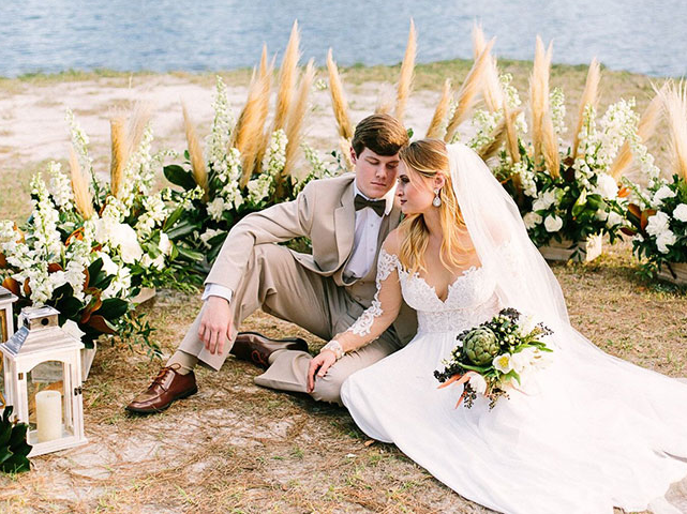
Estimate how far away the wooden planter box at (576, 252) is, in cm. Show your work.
Opposite edges: (539, 251), (603, 245)
True size ≈ 38.9 cm
Size in the image = √((603 − 539)² + (251 − 245)²) = 64 px
Focal length ≈ 950 px
Distance from the camera = focal length × true size ÷ size in the image = 950 × 38.9 ÷ 64 = 577.4 cm
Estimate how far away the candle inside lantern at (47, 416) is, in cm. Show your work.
Opposite edges: (48, 389), (50, 441)
True size ≈ 18.7 cm
Size in the image = √((50 − 48)² + (441 − 389)²) = 52 px
Distance from the camera = focal length × true size ÷ size in the image = 950 × 18.7 ÷ 52 = 341.6 cm
